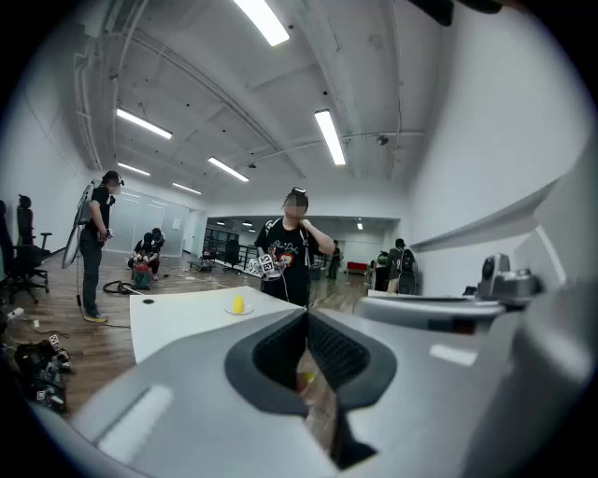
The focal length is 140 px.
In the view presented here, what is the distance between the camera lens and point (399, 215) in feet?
9.296

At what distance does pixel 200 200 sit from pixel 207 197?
0.349m

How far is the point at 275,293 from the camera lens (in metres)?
0.962

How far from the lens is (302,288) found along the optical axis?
3.337 ft

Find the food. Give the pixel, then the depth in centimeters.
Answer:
[238, 305], 62.5 centimeters

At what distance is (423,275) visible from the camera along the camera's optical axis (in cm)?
192.0

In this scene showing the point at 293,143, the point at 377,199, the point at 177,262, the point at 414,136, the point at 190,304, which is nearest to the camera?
the point at 190,304

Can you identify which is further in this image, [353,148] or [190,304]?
[353,148]

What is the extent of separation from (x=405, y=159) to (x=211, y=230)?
20.968 ft

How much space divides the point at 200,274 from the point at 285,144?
3.965 m

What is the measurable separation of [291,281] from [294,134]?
2.782 m

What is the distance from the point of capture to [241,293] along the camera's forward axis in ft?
2.826

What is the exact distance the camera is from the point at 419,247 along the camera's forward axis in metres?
2.318

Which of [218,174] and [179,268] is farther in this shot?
[218,174]

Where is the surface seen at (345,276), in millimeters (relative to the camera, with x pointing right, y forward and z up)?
(1718, 5379, -1485)

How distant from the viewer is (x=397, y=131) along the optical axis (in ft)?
4.991

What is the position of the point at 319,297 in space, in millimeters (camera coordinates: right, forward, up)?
(402, 3174, -1366)

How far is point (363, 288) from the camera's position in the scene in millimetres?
4228
